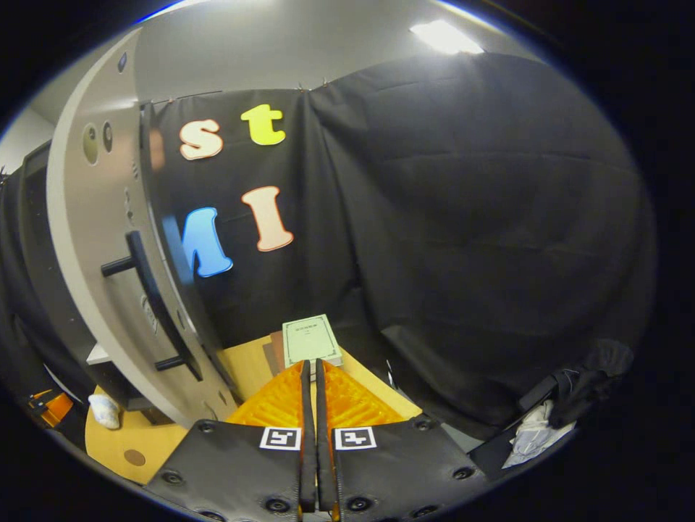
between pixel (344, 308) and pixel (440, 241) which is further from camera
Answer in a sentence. Looking at pixel (344, 308) and pixel (440, 241), the one further back is pixel (344, 308).
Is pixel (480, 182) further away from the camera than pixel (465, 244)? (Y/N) N
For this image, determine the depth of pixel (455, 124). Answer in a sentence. In camera coordinates, pixel (455, 124) has a depth of 622 mm.
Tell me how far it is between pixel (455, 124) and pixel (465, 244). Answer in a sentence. A string stretched from pixel (455, 124) to pixel (465, 244) would measure 490 mm.
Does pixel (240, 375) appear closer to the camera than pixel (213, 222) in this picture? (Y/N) Y
